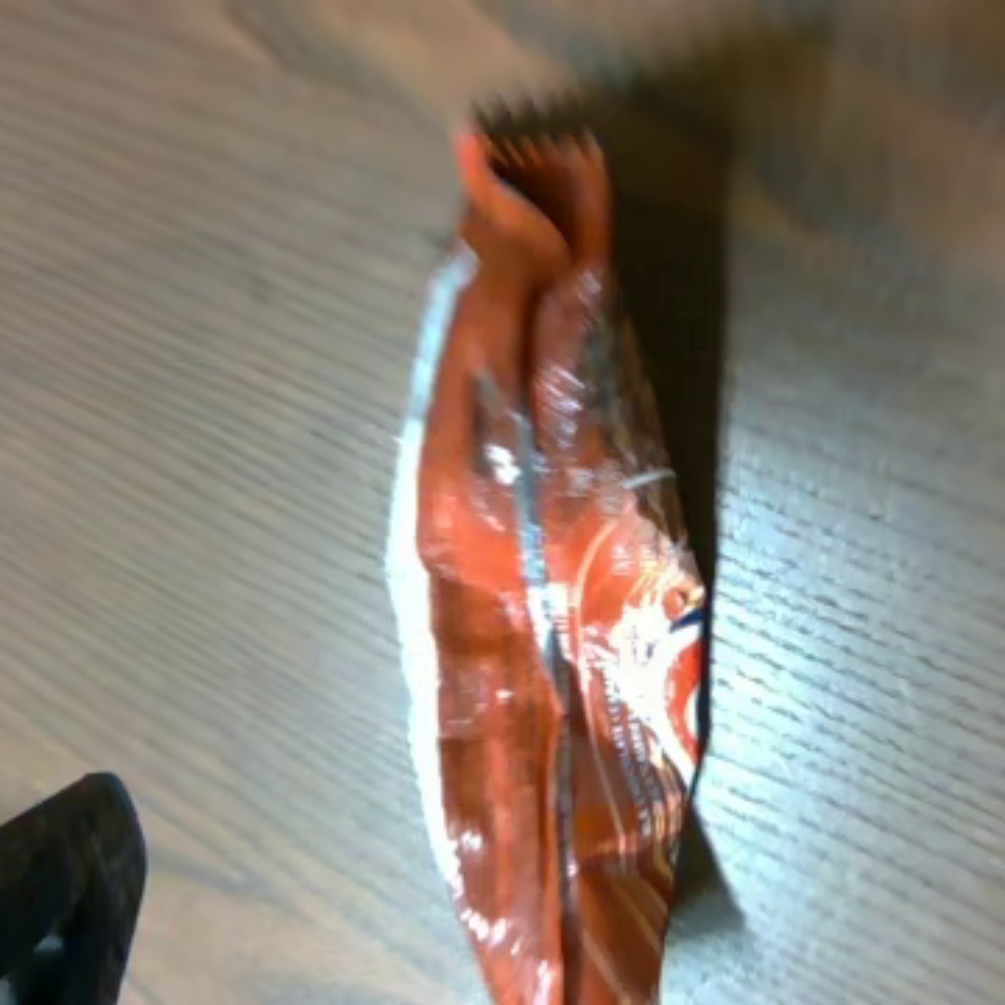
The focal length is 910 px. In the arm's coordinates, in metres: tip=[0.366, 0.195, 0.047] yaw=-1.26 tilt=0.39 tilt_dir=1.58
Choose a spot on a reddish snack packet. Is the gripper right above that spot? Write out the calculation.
Reddish snack packet: at (551, 596)
Spot straight below the gripper: (689, 631)
Gap right in the image ≈ -0.018 m
Gap up in the image ≈ 0.009 m
Image right, in the arm's axes = (cos(yaw), sin(yaw)) = (cos(-1.26), sin(-1.26)) = (0.306, -0.952)
Image up, in the arm's axes = (-sin(yaw), cos(yaw)) = (0.952, 0.306)
Move = gap right × image right + gap up × image up = -0.018 × (0.306, -0.952) + 0.009 × (0.952, 0.306) = (0.003, 0.020) m
New position = tip + move = (0.366, 0.195) + (0.003, 0.020) = (0.369, 0.215) m
Distance to move = √(0.003² + 0.020²) = 0.02022 m
Lined up (within 0.02 m)? 0.02022 ≥ 0.02, so no
